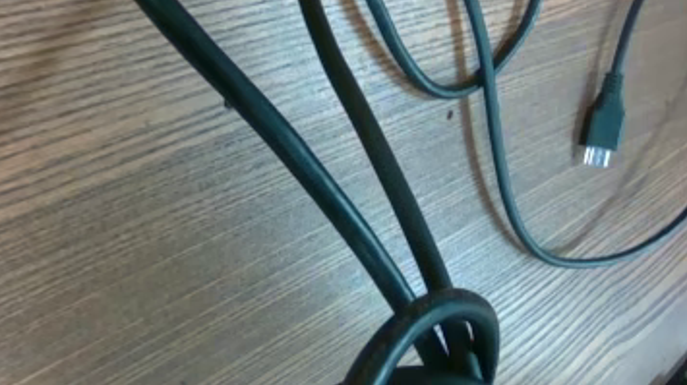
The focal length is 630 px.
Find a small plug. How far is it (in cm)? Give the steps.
Location: (602, 122)
Edge pixels: (594, 164), (617, 72)
Apparent size = sqrt((617 - 594)**2 + (164 - 72)**2) = 95 px
Actual size ~ 5.2 cm
Depth = focal length * actual size / apparent size = 630 * 5.2 / 95 = 34.5 cm
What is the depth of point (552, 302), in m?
0.377
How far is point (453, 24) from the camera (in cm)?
26.3
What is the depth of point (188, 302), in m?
0.208
